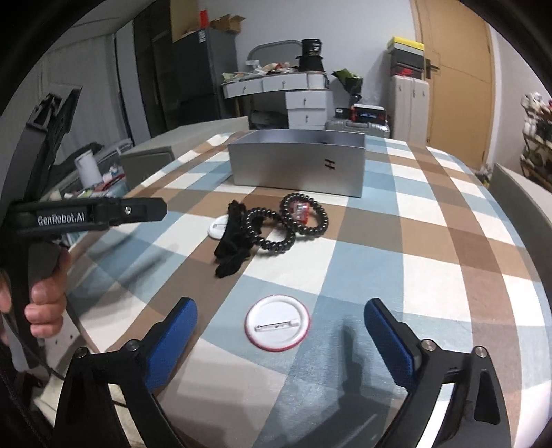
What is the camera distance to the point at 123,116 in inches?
80.77

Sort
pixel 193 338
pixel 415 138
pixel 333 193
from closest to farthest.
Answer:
pixel 193 338
pixel 333 193
pixel 415 138

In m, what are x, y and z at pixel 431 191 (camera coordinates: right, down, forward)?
(0.223, -0.072, 0.255)

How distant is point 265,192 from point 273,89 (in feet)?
5.41

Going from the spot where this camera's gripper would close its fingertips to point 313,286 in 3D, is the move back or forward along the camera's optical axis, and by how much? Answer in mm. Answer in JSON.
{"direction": "forward", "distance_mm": 25}

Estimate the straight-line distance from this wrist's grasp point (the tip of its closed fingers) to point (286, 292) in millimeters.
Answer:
23

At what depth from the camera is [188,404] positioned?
0.289ft

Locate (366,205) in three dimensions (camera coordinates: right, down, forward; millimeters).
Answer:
(98, -39, 232)

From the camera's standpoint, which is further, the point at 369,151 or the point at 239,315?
the point at 369,151

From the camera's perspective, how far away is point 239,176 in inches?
11.40

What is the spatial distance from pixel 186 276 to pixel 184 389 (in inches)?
3.84

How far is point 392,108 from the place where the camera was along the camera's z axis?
4.209ft

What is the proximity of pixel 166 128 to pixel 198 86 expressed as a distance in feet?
2.68

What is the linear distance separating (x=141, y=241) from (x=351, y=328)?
0.24m

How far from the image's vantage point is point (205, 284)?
16.3 cm

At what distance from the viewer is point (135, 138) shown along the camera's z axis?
2306 mm

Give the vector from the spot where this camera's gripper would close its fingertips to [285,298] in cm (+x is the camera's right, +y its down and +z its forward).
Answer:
(0.1, 0.5, 1.5)

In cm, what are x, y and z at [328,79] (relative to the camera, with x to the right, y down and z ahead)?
(43.9, -149.9, 154.5)

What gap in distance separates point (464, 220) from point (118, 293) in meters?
0.40

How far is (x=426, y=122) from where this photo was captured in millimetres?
1142

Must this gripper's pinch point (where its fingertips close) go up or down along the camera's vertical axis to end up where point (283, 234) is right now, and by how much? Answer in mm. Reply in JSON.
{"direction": "up", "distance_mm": 41}

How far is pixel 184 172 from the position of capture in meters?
0.39

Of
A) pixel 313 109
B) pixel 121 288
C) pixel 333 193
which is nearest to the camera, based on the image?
pixel 121 288

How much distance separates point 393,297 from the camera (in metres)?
0.14

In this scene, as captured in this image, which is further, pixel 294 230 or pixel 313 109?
pixel 313 109

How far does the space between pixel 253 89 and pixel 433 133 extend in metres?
1.76

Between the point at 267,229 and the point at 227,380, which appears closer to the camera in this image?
the point at 227,380
